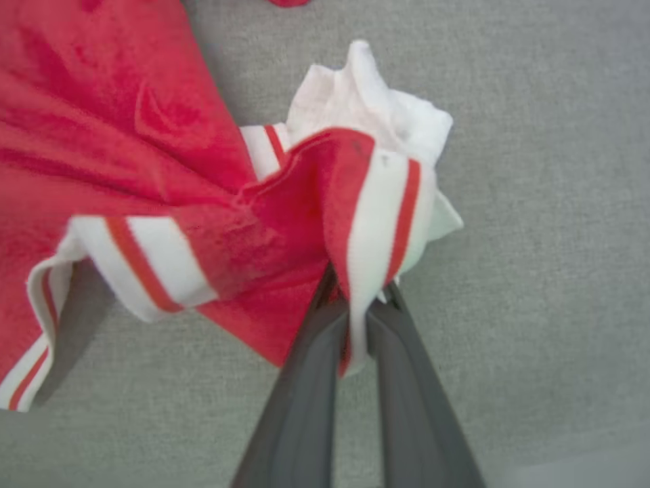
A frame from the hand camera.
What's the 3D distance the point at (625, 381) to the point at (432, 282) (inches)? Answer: 3.7 in.
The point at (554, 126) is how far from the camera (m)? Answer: 0.139 m.
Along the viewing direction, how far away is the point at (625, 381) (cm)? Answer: 12.8 cm.
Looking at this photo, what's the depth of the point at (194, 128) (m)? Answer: 0.131 m.
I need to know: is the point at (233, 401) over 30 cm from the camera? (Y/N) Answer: N.
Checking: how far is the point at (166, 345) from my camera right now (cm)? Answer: 13.9 cm.
